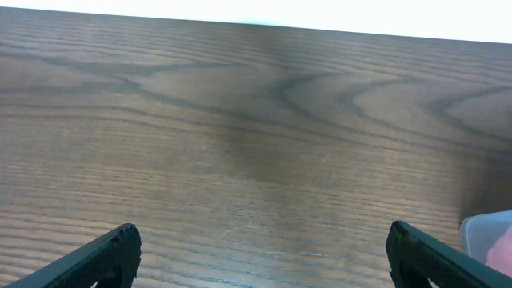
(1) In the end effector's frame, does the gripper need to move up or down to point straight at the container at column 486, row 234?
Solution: down
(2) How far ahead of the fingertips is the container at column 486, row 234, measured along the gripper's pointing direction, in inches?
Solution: 4.5 in
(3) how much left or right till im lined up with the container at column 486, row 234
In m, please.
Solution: 0.222 m right
